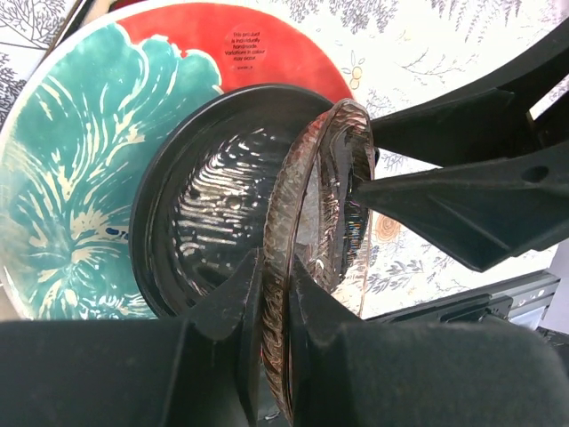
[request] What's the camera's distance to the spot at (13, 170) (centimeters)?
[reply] 13.9
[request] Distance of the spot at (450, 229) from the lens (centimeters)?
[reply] 18.2
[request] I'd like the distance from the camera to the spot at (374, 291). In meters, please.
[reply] 0.362
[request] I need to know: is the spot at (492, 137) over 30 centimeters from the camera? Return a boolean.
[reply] false
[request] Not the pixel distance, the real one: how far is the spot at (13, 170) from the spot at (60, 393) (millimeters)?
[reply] 145
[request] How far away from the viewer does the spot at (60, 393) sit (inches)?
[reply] 1.2
